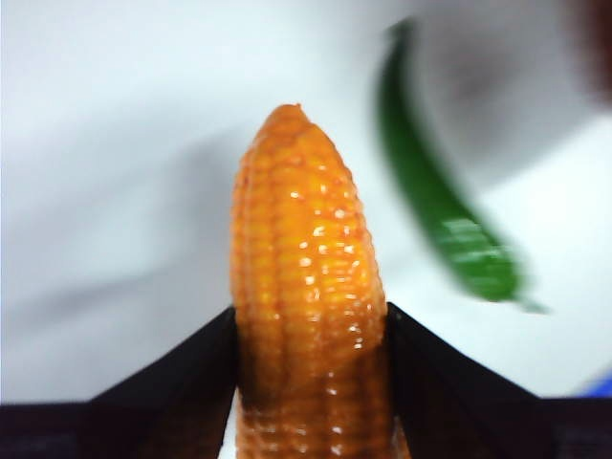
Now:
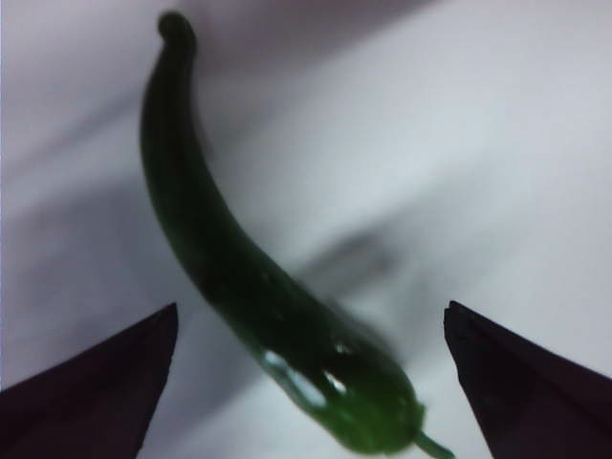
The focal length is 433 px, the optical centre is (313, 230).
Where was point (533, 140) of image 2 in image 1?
out of view
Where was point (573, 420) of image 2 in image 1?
on the gripper
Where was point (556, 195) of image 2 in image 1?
out of view
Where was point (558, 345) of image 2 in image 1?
out of view
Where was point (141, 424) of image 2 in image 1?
on the gripper
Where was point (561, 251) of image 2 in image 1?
out of view
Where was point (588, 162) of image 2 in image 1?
out of view
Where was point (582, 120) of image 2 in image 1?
out of view
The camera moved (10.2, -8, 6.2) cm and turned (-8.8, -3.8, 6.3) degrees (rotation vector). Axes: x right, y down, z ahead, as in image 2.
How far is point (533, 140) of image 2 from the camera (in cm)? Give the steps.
In image 1: out of view, so can't triangulate
Depth by eye ~ 18.2 cm
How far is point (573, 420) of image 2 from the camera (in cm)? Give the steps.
In image 1: it moves with the camera, so can't triangulate
Depth by eye ~ 7.9 cm
